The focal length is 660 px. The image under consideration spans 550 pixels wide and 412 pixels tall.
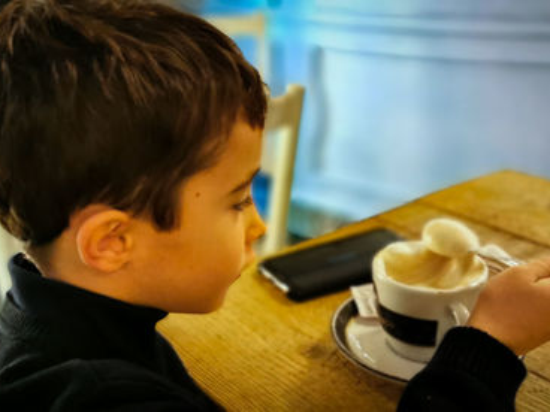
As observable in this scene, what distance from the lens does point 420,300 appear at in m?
0.62

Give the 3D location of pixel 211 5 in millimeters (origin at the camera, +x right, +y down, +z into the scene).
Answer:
(-264, -836, 2747)

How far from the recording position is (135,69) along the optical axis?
508 mm

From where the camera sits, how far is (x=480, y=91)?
7.25ft

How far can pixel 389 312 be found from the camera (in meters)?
0.65

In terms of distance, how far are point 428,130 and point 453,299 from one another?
6.06ft

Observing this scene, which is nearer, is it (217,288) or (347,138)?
(217,288)

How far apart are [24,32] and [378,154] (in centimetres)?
211

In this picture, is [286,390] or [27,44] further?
[286,390]

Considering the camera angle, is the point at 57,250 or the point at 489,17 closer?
the point at 57,250

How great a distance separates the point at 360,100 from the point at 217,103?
6.69 ft

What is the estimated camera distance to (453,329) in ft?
1.89

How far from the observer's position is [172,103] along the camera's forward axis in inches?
20.5

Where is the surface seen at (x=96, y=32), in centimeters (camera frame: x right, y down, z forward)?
(-14, -14, 52)

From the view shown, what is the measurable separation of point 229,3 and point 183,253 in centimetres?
233

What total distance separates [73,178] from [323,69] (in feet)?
7.04

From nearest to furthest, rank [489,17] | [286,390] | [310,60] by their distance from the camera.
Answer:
[286,390] < [489,17] < [310,60]

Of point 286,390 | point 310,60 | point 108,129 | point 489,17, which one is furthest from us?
point 310,60

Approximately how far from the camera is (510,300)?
587mm

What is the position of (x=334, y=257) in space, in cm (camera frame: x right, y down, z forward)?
(7, 7, 84)

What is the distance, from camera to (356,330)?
712 mm

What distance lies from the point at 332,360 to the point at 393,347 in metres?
0.07

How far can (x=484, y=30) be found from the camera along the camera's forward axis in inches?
82.8
